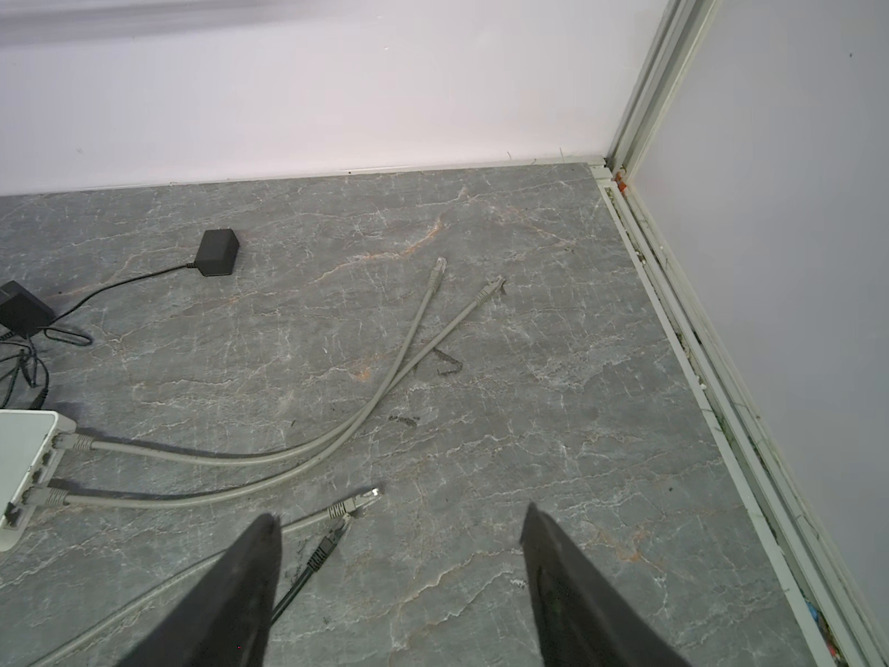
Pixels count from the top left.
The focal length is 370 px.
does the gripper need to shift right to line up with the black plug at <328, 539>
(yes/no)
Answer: No
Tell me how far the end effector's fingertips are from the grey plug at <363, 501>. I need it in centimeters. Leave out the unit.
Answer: 22.1
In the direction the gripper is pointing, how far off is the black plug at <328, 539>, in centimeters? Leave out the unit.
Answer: 12.3
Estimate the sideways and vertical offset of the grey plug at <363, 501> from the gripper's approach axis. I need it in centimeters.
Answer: 2.8 left; 16.6 down
